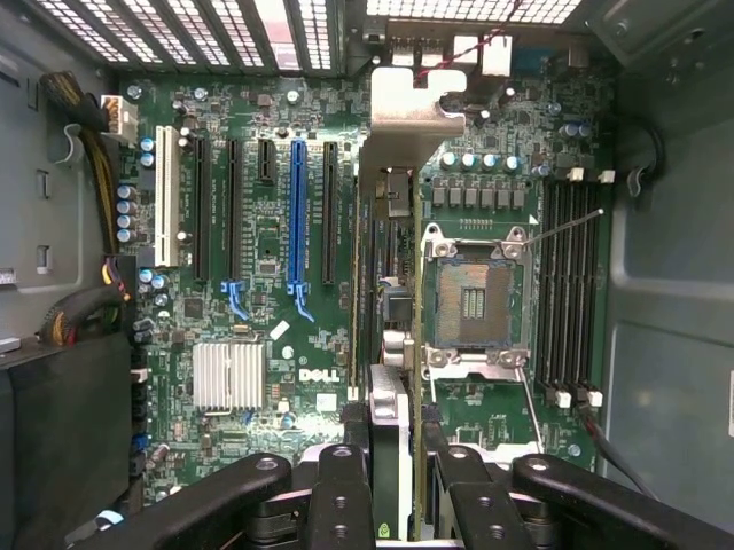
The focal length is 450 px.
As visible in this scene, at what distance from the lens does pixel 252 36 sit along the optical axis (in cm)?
23.8

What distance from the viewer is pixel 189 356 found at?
293 mm

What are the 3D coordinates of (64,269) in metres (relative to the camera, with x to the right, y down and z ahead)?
(-0.167, -0.006, 0.248)

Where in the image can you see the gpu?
(388, 297)

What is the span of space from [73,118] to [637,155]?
1.051 ft

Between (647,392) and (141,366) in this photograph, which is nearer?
(647,392)

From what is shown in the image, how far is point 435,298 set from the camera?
29.5cm

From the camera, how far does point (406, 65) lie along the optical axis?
0.909 feet

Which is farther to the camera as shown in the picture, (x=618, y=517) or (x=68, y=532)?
(x=68, y=532)

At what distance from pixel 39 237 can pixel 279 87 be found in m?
0.162

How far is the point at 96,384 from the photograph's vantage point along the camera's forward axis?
0.235 m

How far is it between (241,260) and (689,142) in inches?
10.41

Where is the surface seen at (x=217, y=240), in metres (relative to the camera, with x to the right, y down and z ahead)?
(-0.095, -0.026, 0.290)

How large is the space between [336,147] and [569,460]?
26.2 centimetres

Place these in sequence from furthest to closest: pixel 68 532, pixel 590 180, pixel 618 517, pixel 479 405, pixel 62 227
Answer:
pixel 479 405 → pixel 590 180 → pixel 62 227 → pixel 68 532 → pixel 618 517

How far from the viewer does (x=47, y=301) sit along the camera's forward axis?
234mm

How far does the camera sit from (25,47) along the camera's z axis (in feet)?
0.700

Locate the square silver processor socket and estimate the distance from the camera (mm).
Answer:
(470,299), 296 mm

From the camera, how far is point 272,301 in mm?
293
